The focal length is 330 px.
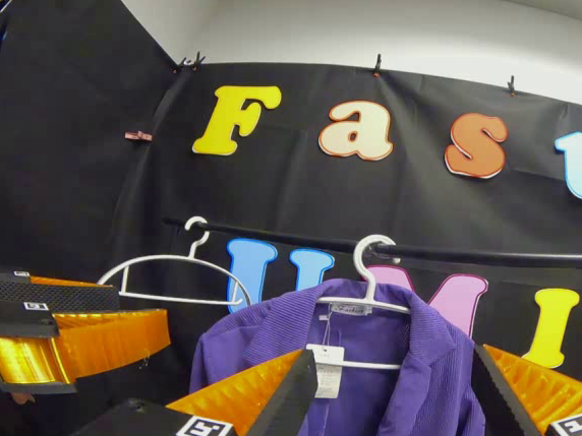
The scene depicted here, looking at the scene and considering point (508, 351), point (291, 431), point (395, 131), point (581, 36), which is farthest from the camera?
point (581, 36)

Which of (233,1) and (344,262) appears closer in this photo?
(344,262)

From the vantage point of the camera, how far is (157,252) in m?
1.022

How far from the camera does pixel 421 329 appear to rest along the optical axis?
0.347 metres

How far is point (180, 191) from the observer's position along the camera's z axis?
3.463 ft

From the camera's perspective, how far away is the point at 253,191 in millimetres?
987

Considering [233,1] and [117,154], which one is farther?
[233,1]

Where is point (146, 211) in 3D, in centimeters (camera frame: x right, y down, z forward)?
(-51.9, -1.7, 107.1)

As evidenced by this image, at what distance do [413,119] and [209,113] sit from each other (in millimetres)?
724

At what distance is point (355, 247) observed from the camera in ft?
1.278

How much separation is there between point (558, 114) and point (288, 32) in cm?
156.6

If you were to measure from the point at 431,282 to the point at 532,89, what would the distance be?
0.910 meters

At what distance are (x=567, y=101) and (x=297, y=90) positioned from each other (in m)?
1.015

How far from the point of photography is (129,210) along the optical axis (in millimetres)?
1041

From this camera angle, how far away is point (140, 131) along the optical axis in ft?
3.628

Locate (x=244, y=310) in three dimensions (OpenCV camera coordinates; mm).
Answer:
(-61, 123, 376)

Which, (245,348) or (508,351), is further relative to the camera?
(508,351)

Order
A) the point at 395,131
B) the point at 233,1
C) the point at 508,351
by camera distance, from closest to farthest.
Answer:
the point at 508,351 → the point at 395,131 → the point at 233,1

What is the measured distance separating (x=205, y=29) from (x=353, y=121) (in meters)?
1.691

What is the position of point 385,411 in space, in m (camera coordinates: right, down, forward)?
(0.101, 0.296, 0.353)

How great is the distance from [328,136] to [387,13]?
1293mm

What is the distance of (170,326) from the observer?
0.955 meters

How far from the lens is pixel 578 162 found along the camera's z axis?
2.375ft
